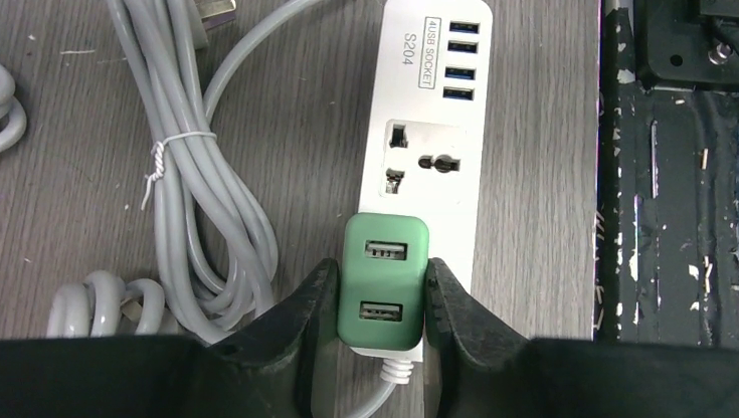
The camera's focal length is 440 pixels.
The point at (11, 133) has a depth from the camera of 208 millimeters.
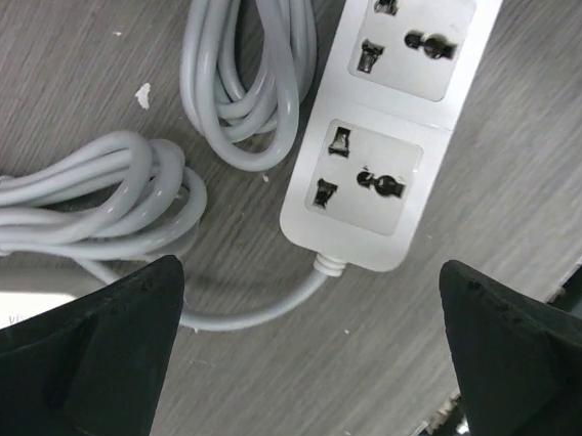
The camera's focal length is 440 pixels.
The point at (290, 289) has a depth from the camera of 200 millimeters.
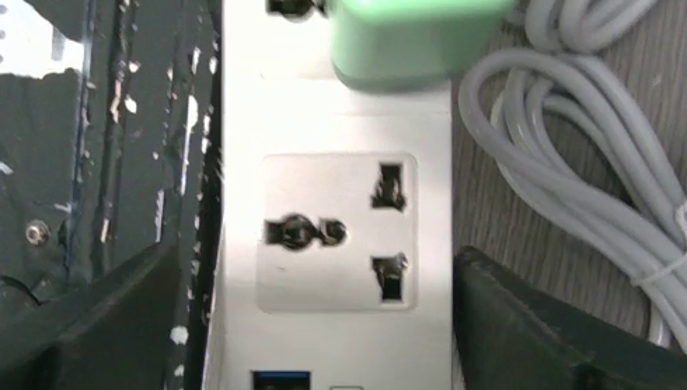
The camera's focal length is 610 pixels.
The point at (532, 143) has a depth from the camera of 229 millimeters.
